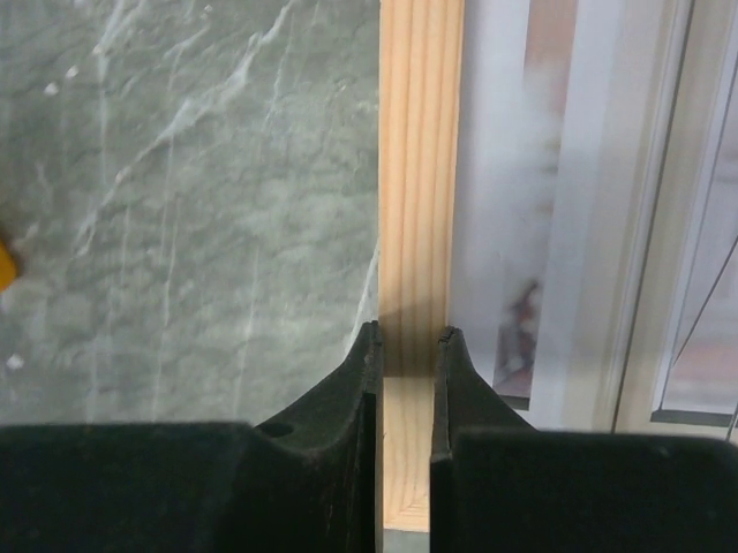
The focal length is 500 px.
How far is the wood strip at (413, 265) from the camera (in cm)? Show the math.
Real size: about 1.9 cm
Edges: (378, 264), (449, 266)
Size in the image = sqrt((449 - 378)^2 + (266 - 264)^2) = 71 px
Depth = focal length * real size / size in the image = 500 * 1.9 / 71 = 13.4 cm
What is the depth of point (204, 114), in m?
0.169
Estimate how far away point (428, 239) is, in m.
0.130
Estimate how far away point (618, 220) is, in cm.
14.8
